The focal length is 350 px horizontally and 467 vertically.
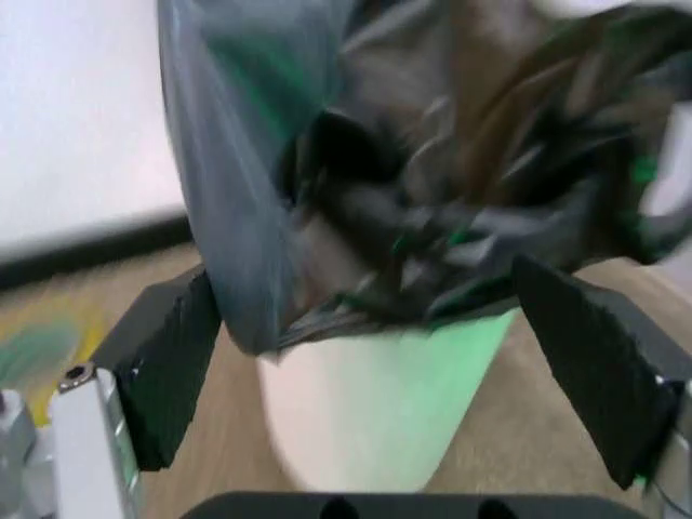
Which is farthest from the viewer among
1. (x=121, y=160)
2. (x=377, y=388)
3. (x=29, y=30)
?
(x=121, y=160)

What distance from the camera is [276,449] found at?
1.114ft

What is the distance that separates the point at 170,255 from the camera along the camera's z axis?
0.509 metres

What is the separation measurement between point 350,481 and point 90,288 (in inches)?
16.22

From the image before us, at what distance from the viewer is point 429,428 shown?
0.817 feet

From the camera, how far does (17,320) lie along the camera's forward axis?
435 mm

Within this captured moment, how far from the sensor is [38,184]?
0.394 meters

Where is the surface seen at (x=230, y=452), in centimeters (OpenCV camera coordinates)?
(-11.1, 13.8, 34.0)

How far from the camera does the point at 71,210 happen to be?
1.386 feet

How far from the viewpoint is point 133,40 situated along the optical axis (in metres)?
0.386

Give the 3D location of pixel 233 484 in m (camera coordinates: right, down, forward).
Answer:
(-0.103, 0.153, 0.320)

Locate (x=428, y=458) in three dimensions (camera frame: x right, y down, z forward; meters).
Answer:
(0.068, 0.118, 0.282)

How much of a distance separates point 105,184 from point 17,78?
110 millimetres

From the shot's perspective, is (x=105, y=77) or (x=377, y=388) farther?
(x=105, y=77)

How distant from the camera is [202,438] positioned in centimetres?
34.9

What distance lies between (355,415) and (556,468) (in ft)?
0.865

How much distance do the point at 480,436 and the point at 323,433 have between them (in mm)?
214

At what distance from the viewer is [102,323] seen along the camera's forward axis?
43.1 centimetres

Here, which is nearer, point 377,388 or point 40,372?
point 377,388

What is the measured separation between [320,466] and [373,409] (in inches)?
3.30

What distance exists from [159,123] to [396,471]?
407mm

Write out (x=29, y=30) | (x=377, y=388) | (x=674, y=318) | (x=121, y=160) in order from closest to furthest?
1. (x=377, y=388)
2. (x=29, y=30)
3. (x=121, y=160)
4. (x=674, y=318)

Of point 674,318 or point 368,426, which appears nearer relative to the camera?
point 368,426
